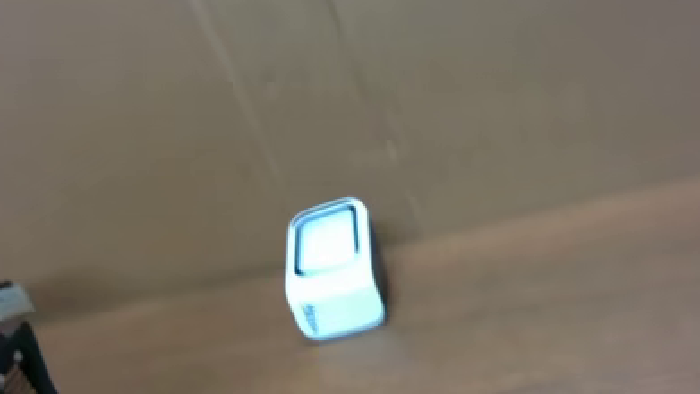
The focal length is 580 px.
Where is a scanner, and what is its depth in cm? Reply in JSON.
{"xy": [333, 274], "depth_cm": 56.2}
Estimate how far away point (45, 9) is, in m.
0.66
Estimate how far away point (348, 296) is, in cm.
55.5
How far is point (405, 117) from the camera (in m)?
0.62
